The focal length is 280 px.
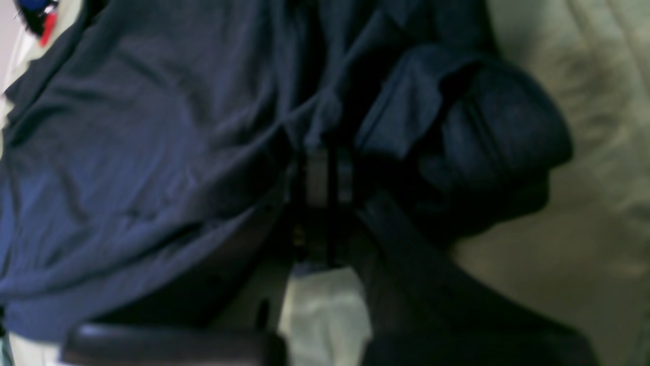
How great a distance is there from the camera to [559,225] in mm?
80

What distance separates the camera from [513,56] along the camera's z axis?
92 mm

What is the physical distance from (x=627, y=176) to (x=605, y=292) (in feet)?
0.104

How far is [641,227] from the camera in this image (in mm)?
71

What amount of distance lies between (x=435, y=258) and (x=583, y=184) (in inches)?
2.10

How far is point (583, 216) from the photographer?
77 millimetres

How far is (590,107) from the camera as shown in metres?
0.079

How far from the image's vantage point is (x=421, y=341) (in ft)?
0.127

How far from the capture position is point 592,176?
0.077 m

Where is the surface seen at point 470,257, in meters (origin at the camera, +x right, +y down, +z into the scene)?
(0.045, 0.023, 0.086)

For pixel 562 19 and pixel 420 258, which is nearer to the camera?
pixel 420 258

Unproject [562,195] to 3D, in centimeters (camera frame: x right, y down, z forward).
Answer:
(6.8, 0.4, 8.0)

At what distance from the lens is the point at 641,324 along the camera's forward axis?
6.7 cm

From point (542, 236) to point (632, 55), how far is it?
0.186 feet

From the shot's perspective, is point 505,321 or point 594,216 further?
point 594,216

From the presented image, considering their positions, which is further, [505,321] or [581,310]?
[581,310]

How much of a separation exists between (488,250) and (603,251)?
2.7cm

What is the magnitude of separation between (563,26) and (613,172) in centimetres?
4.8

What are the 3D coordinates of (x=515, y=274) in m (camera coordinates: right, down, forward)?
(0.056, 0.027, 0.083)

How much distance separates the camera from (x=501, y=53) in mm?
93
